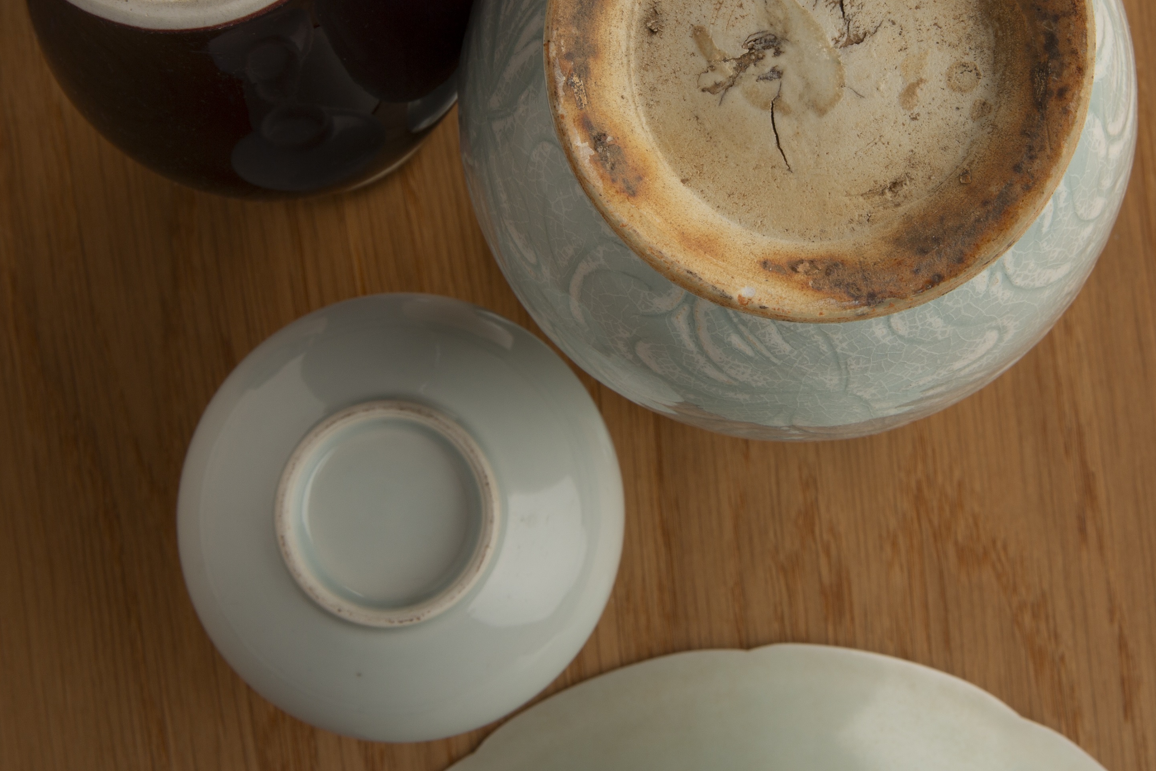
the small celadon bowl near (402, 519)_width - 10.8 centimetres
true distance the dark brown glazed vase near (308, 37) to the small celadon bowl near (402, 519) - 11.9 centimetres
